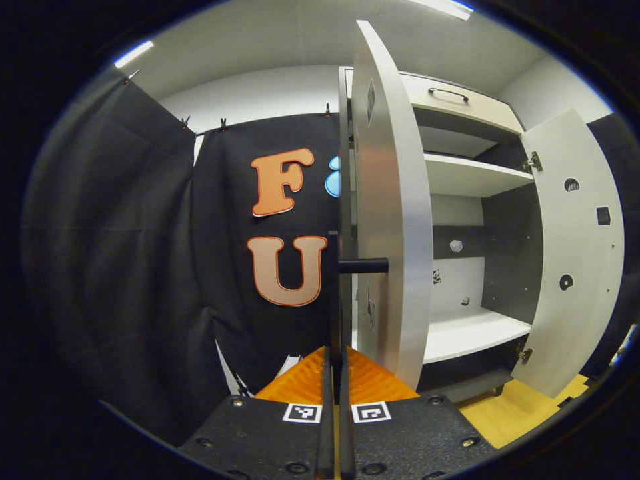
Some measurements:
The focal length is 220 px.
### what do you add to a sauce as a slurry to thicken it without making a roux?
Cornstarch mixed with cold water

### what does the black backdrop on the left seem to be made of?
Black fabric

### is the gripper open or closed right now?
It looks closed, or very nearly so.

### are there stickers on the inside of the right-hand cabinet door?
Yes, there are a few dark stickers on it.

### Which is the far one, the spot at pixel (225,231) or the shoe cabinet near (478,177)?
The spot at pixel (225,231).

